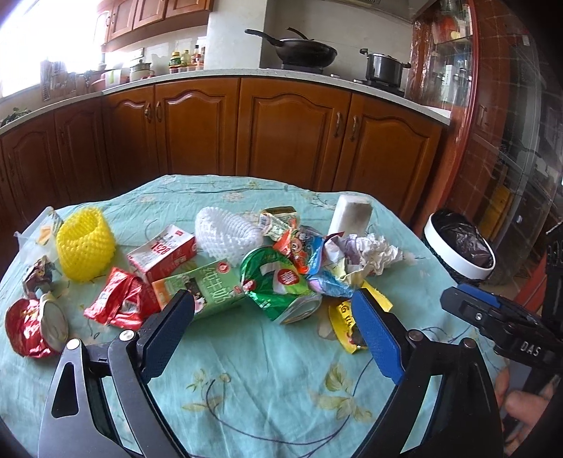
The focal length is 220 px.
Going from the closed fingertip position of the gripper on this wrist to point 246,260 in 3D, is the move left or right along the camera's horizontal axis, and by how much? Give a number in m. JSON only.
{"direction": "left", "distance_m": 0.025}

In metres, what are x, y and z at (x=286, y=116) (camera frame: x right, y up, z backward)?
(0.063, 0.469, -0.801)

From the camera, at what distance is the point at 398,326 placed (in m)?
0.07

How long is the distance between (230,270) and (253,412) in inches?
5.60

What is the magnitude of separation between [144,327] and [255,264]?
0.15 meters

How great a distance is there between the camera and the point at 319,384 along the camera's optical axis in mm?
158

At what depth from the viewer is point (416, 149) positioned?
2.463ft

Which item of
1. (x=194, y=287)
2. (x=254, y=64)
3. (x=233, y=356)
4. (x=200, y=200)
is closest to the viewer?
(x=233, y=356)

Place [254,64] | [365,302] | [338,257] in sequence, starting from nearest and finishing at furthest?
[365,302], [338,257], [254,64]

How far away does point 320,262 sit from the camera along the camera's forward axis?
22.0 cm

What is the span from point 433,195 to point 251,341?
1050mm

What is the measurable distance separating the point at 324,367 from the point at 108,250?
11.58 inches

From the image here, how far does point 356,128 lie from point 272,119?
34.8cm

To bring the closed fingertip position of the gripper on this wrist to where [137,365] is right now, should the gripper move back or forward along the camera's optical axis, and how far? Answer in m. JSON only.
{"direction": "back", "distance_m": 0.075}

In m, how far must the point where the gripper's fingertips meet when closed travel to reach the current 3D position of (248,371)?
0.10

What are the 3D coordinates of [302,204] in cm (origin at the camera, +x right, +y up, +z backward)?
(6.3, 5.3, -42.5)

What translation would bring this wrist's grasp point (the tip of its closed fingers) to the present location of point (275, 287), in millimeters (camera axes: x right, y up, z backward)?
(5, -22, -86)

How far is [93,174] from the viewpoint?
3.124 ft

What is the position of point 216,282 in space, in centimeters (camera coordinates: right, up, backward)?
(-5.4, -5.1, -20.7)

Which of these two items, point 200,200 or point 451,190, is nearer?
point 200,200

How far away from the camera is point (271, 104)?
78.1cm

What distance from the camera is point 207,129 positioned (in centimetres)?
88.5

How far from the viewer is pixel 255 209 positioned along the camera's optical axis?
39.5cm

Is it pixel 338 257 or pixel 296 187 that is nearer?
pixel 338 257

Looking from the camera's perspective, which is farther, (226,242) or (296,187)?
(296,187)

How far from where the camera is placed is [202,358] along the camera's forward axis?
0.555 ft

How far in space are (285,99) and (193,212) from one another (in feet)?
2.18
